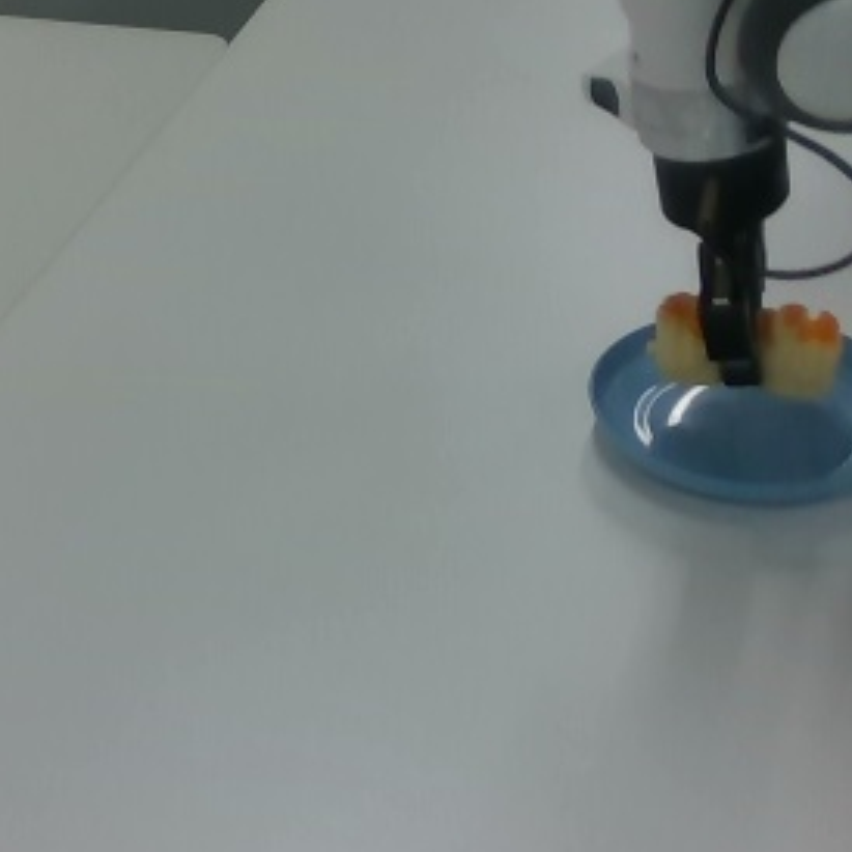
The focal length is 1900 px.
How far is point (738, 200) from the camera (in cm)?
109.0
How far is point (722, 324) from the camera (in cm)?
111.9
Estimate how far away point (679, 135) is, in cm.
106.6
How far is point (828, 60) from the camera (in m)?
0.912
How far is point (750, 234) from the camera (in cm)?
115.6
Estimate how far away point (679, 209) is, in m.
1.110
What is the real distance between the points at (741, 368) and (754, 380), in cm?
1.8
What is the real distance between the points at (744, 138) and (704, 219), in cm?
6.0
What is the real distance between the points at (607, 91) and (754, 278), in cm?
14.2
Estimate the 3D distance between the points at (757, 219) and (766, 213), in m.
0.006
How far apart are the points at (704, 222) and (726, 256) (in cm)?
2.7
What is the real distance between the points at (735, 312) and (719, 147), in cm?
10.1
